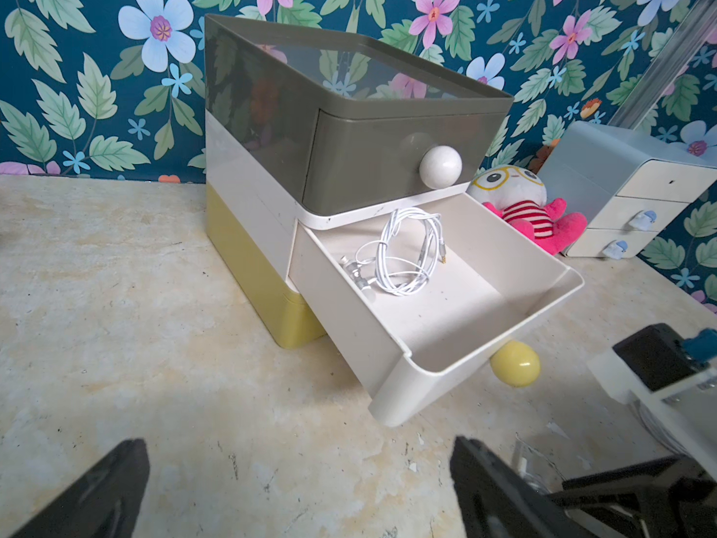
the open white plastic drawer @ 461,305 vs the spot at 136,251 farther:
spot at 136,251
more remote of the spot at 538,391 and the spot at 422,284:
spot at 538,391
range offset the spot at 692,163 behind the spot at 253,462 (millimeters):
326
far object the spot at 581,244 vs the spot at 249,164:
spot at 581,244
